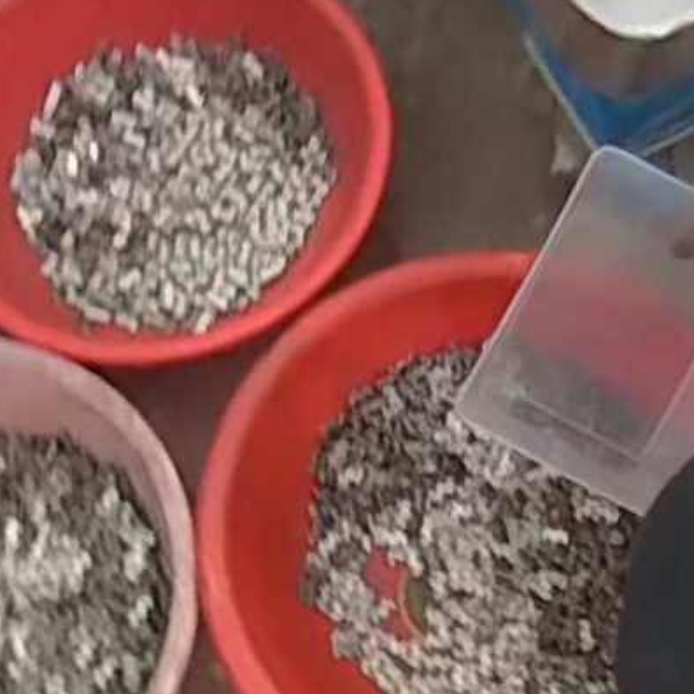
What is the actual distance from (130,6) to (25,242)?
0.607 ft

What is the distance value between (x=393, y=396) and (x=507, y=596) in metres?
0.148

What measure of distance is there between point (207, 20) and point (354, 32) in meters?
0.134

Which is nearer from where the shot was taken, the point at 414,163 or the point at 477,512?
the point at 477,512

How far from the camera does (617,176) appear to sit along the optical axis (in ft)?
1.748

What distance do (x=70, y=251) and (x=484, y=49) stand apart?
0.335 m

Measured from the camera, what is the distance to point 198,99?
2.694 ft

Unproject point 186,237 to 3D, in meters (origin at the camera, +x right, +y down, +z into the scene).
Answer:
(-0.112, -0.076, 0.784)

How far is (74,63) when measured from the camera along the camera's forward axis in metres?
0.821

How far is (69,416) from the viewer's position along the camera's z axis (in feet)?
2.311

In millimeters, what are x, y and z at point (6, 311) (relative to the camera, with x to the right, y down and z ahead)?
(-206, -21, 683)

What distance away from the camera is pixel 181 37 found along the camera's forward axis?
0.818 m

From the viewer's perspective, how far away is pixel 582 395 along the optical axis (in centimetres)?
70.2

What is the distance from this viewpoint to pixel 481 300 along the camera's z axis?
2.219ft

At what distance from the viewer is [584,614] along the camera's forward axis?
644mm

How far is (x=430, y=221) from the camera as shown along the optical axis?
0.826 metres

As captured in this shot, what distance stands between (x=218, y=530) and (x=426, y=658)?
163 millimetres

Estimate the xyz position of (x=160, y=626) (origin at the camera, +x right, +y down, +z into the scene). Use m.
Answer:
(-0.116, 0.175, 0.675)

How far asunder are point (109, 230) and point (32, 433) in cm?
15.6
